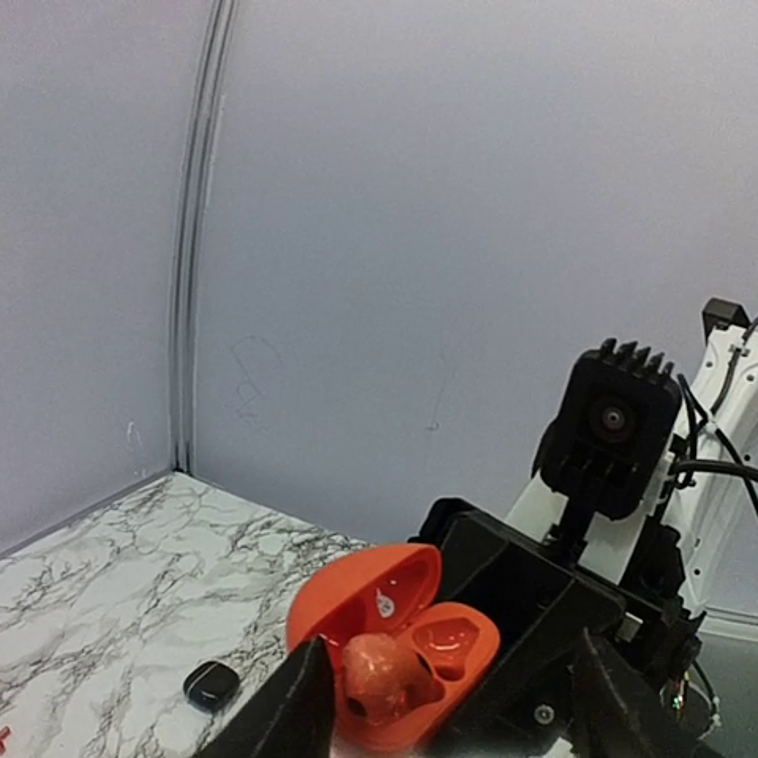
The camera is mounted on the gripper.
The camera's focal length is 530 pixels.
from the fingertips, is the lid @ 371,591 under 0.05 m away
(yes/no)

yes

